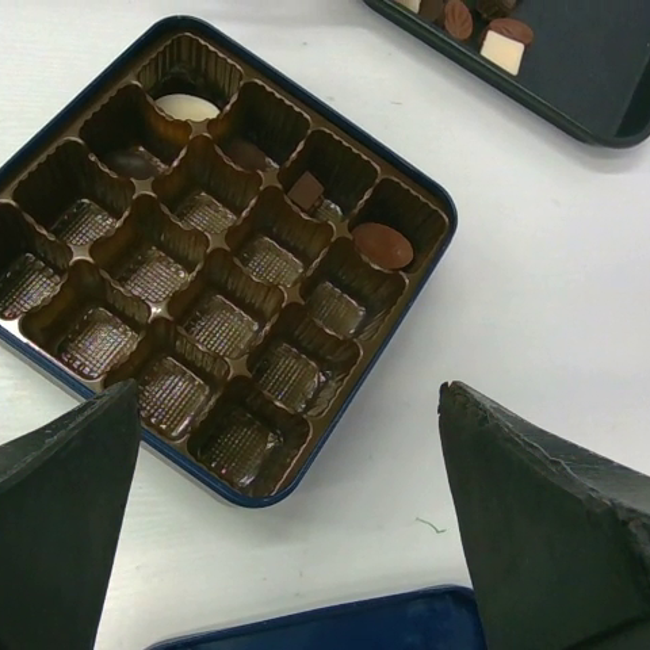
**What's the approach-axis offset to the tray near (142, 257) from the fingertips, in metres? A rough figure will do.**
0.14 metres

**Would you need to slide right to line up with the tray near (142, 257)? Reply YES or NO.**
NO

